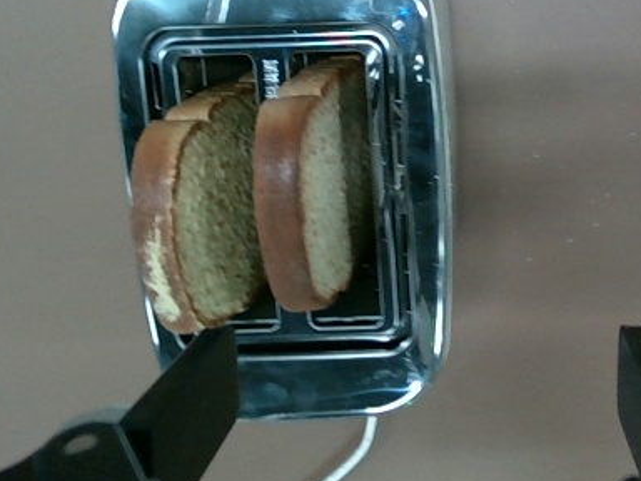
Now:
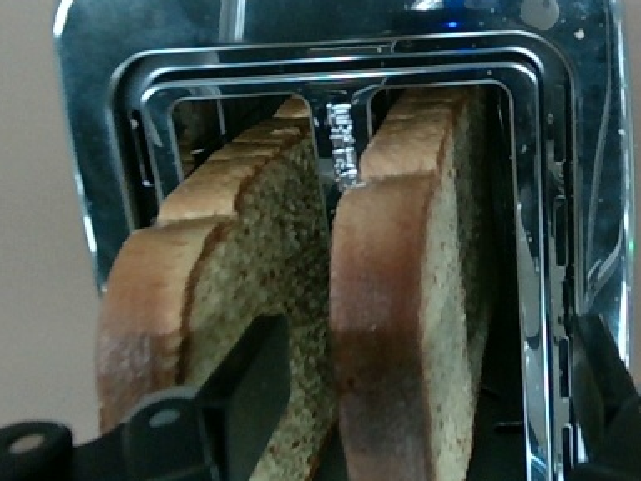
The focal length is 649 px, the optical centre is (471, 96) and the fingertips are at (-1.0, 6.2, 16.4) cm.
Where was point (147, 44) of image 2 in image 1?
[165, 23]
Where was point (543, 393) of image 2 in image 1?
[388, 244]
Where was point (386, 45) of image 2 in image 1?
[298, 28]
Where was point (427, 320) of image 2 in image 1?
[306, 167]
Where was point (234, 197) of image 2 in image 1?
[208, 111]
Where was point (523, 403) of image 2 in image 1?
[377, 252]
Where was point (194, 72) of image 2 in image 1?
[190, 41]
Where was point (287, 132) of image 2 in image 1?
[244, 86]
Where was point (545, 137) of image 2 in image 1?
[387, 84]
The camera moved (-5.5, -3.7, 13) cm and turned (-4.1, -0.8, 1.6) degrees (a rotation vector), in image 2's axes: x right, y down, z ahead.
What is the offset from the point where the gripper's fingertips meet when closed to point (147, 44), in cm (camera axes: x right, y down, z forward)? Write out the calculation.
Match in image 1: (165, 23)
Lens distortion: small
With the camera's turn undone = (165, 23) rotated by (4.1, 0.8, -1.6) degrees = (170, -15)
Disparity in y = -15 - 44 = -59 px
Pixels from centre = -15 - 96 = -111 px
Depth = (focal length * move down - pixels from centre * move ahead) / disparity = (649 * (-3.7) - (-111) * 13) / (-59) = (-2401.3 - (-1443)) / (-59) = -958.3 / (-59) = 16.2 cm
Right of the camera = (x - centre x) * depth / focal length = (147 - 471) * 16.2 / 649 = -8.1 cm
Down from the camera = (y - centre y) * depth / focal length = (44 - 96) * 16.2 / 649 = -1.3 cm
Offset = (right, down, depth) - fingertips = (-8.1, -1.3, 16.2) - (-1.0, 6.2, 16.4) = (-7.1, -7.5, -0.2) cm
Between the fingers? no
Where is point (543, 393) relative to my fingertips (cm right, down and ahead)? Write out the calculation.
Match in image 1: (388, 244)
Lens distortion: small
With the camera's turn undone = (388, 244) rotated by (4.1, 0.8, -1.6) degrees = (402, 198)
Disparity in y = 198 - 393 = -195 px
Pixels from centre = 198 - 96 = 102 px
Depth = (focal length * move down - pixels from centre * move ahead) / disparity = (649 * (-3.7) - 102 * 13) / (-195) = (-2401.3 - 1326) / (-195) = -3727.3 / (-195) = 19.1 cm
Right of the camera = (x - centre x) * depth / focal length = (543 - 471) * 19.1 / 649 = 2.1 cm
Down from the camera = (y - centre y) * depth / focal length = (393 - 96) * 19.1 / 649 = 8.7 cm
Offset = (right, down, depth) - fingertips = (2.1, 8.7, 19.1) - (-1.0, 6.2, 16.4) = (3.1, 2.5, 2.7) cm
Between the fingers? no
